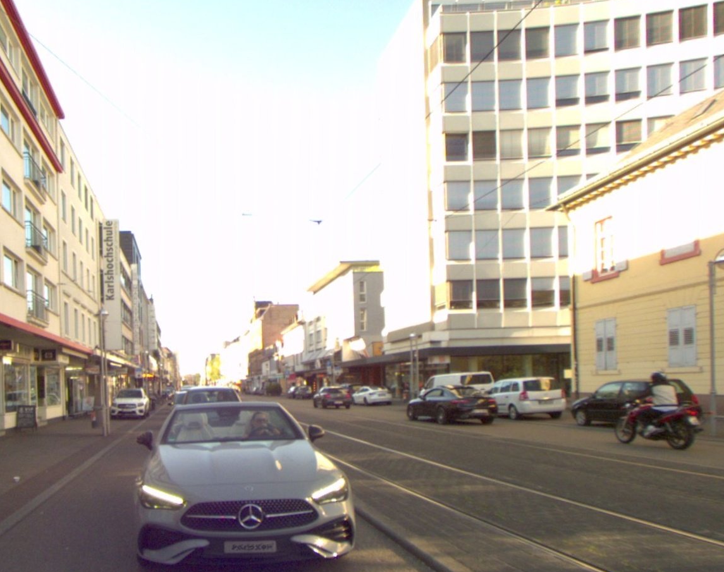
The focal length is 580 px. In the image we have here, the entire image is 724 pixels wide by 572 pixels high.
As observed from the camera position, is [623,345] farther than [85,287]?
No

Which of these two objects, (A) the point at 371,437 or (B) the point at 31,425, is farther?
(B) the point at 31,425

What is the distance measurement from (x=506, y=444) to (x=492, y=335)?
26594mm

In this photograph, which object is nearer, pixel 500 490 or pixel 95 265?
pixel 500 490

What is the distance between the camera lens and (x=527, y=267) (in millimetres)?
42084

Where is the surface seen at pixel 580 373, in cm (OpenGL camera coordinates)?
(872, -393, -2750)

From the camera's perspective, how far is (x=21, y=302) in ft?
65.2

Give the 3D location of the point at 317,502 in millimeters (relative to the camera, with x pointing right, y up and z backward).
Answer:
(-342, -1670, -4345)

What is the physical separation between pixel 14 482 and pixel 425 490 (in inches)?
280

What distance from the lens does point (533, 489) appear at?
8.66m

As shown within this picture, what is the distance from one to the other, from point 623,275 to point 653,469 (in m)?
16.0

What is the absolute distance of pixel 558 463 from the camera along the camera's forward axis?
455 inches

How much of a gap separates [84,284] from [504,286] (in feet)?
88.7

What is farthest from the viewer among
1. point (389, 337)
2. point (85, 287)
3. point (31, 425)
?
point (389, 337)

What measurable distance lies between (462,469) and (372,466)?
1.55 meters

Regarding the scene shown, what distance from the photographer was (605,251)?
89.9 ft

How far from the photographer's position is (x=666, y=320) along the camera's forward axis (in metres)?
23.7

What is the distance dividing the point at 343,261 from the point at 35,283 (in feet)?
144

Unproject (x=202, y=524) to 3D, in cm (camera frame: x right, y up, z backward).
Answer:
(-113, -171, -384)

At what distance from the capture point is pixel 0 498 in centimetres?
751

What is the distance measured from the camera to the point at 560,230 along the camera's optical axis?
42850 mm

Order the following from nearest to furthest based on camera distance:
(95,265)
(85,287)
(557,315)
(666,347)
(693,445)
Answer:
(693,445) → (666,347) → (85,287) → (95,265) → (557,315)

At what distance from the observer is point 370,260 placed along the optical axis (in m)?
65.8
